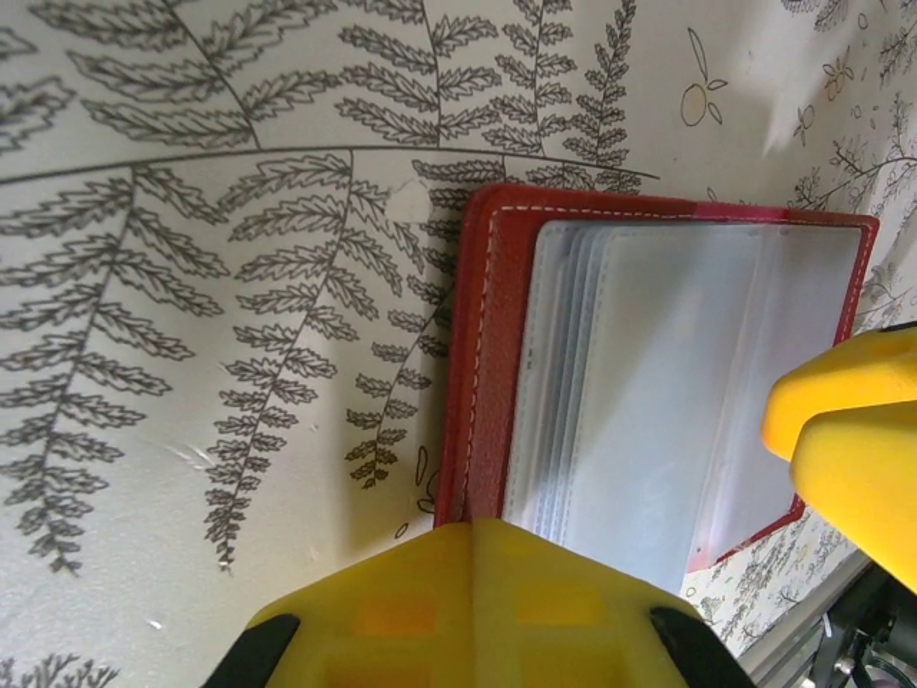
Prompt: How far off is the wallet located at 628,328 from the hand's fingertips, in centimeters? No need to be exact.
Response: about 5 centimeters

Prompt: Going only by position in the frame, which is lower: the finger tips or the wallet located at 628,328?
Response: the finger tips

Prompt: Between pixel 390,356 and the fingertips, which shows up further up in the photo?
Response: pixel 390,356

